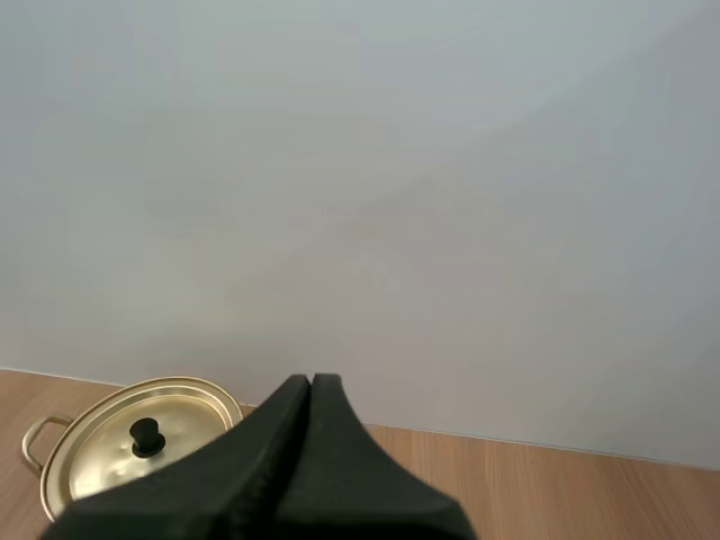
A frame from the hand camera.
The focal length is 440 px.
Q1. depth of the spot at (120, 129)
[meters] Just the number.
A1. 0.355

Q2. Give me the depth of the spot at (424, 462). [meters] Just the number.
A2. 0.477

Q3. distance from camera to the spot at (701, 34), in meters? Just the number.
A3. 0.272

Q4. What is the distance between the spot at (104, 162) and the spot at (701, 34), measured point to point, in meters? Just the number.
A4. 0.451

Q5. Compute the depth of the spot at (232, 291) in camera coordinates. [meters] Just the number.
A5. 0.438

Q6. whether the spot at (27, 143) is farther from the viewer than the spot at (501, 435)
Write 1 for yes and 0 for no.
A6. 0

